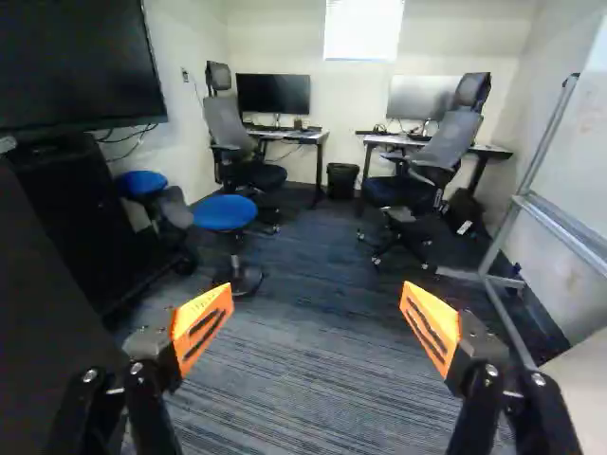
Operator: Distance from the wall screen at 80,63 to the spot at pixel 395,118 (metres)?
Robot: 2.43
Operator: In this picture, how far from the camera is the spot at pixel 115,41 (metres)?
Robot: 1.05
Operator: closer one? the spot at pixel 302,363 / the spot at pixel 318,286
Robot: spot at pixel 302,363
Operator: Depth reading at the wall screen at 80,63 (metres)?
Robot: 0.92
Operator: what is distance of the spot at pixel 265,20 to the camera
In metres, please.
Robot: 2.26
